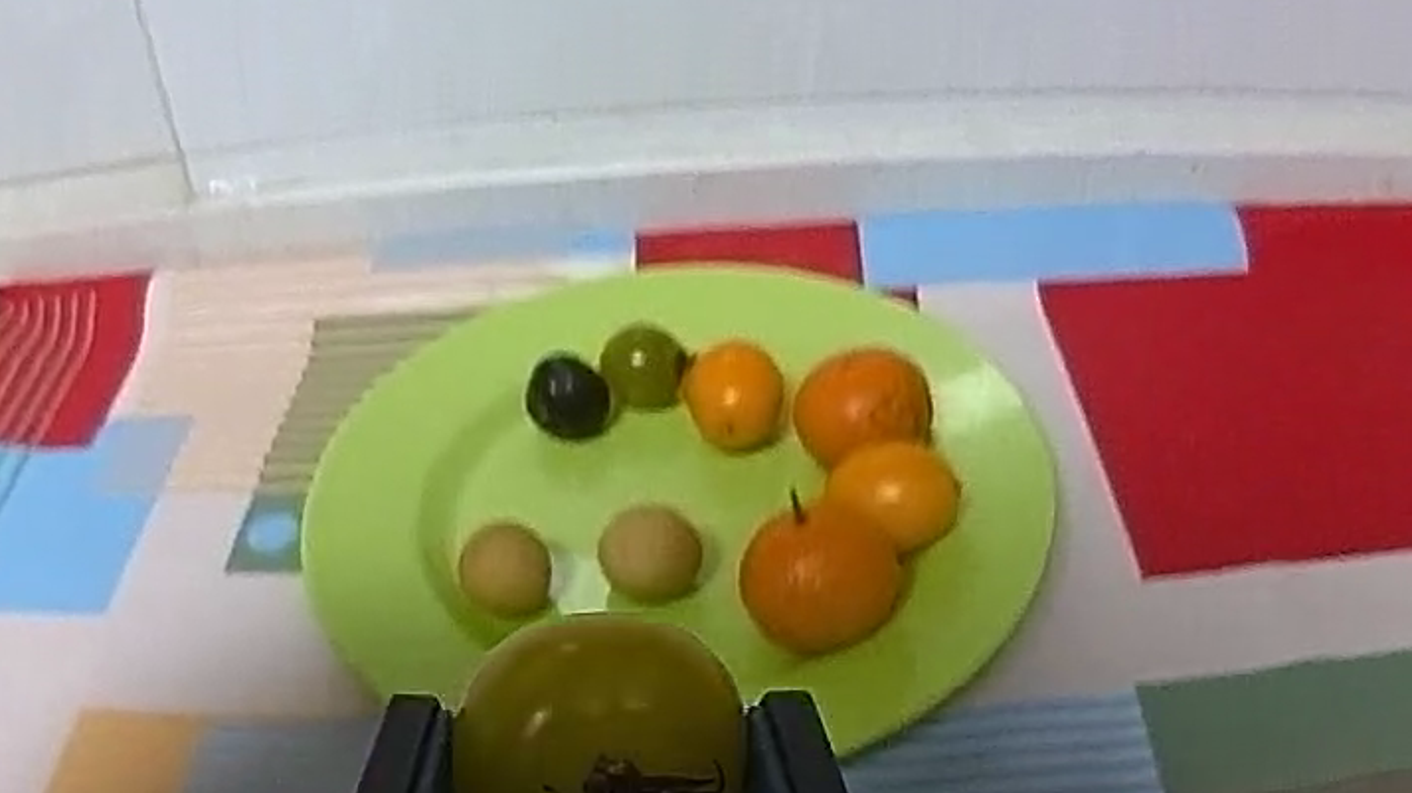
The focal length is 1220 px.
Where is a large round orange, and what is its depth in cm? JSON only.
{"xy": [871, 392], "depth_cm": 34.2}
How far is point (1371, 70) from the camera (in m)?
0.413
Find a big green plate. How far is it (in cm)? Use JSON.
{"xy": [441, 455], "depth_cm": 38.2}
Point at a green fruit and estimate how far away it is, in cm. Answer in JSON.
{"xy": [596, 750], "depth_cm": 10.9}
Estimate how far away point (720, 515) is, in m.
0.356
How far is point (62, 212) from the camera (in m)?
0.493
